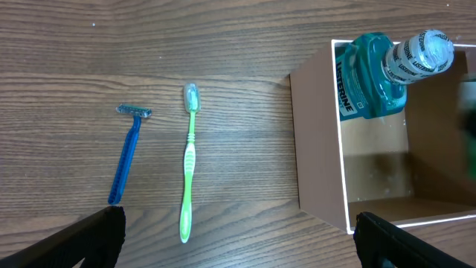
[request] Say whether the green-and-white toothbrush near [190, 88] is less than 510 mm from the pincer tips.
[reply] Yep
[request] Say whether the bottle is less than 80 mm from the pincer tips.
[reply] Nope
